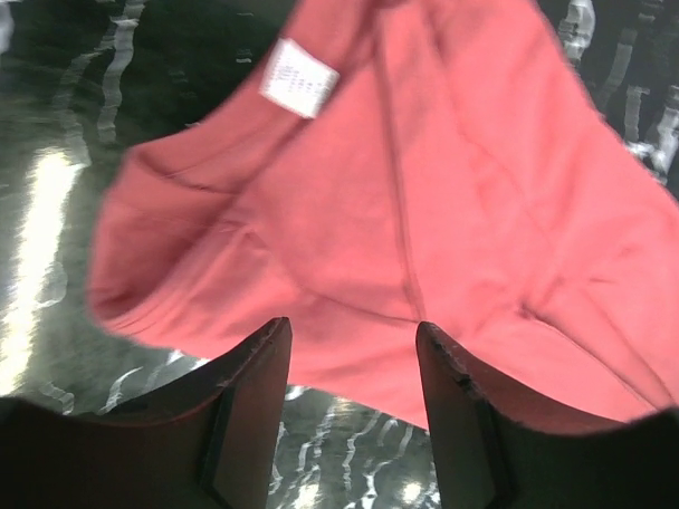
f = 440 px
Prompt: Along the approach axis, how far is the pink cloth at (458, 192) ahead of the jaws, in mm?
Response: 120 millimetres or so.

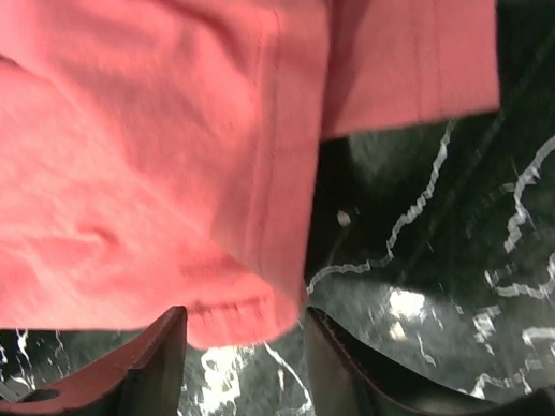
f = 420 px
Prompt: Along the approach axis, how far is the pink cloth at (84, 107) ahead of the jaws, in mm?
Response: 40 millimetres or so.

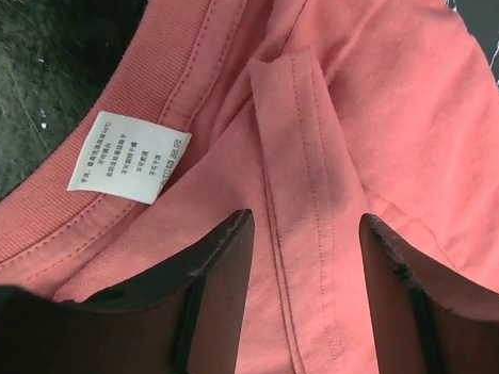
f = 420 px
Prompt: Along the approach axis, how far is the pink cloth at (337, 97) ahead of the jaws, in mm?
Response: 36 millimetres or so.

